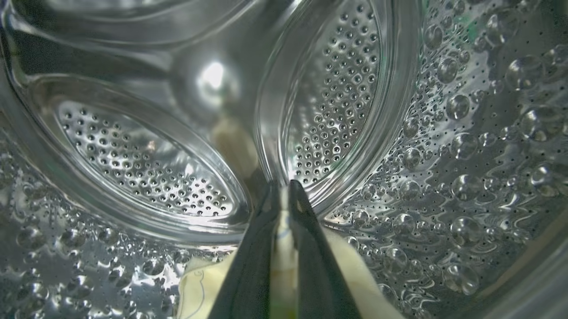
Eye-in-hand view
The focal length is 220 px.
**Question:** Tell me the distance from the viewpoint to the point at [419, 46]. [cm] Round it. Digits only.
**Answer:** 25

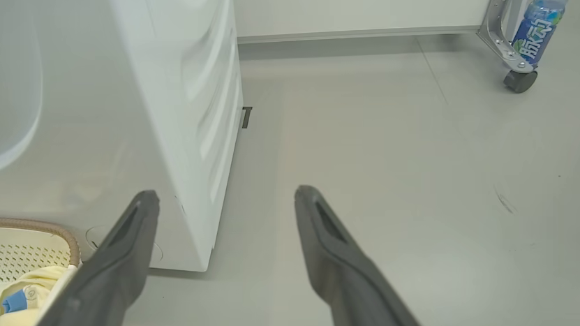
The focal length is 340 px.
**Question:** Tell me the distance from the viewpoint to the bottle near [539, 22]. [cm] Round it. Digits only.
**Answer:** 78

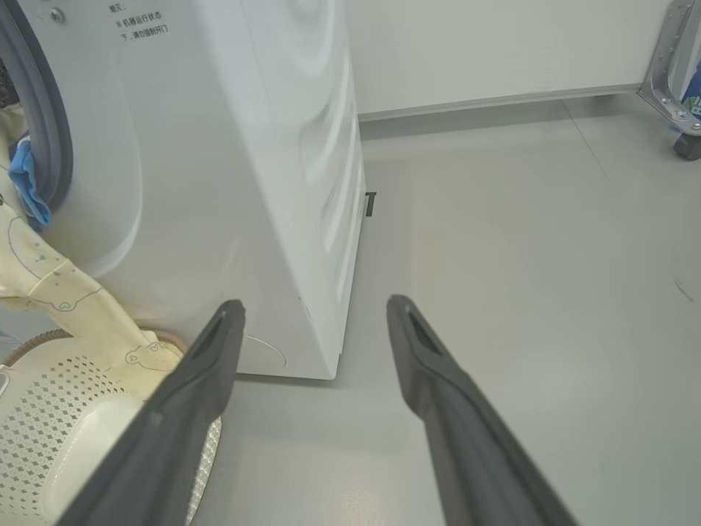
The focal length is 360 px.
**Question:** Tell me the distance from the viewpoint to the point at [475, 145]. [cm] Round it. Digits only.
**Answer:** 80

